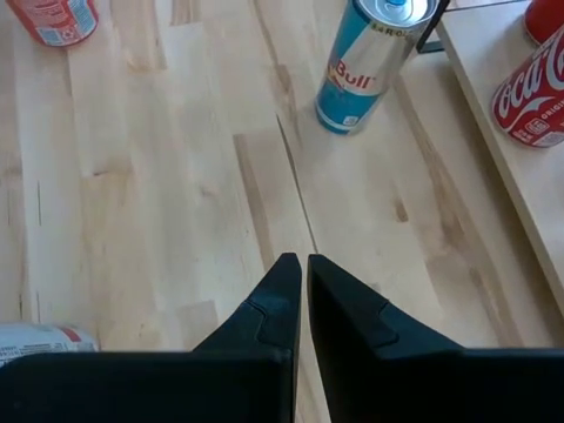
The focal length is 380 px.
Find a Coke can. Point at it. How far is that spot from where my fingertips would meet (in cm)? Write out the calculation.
Where the fingertips would meet: pixel (312, 274), depth ≈ 10.9 cm
Coke can: pixel (59, 21), depth ≈ 32.3 cm
Ahead = object depth − fingertip depth = 32.3 − 10.9 = 21.4 cm
Right of the fingertips ≈ -19.5 cm
Down from the fingertips ≈ -17.9 cm
Distance = √(ahead² + right² + down²) = √(21.4² + (-19.5)² + (-17.9)²) = 34.0 cm
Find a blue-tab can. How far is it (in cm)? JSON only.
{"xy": [383, 25], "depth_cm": 22.5}
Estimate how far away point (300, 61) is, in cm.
36.9
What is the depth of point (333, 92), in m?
0.30
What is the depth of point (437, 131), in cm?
35.8
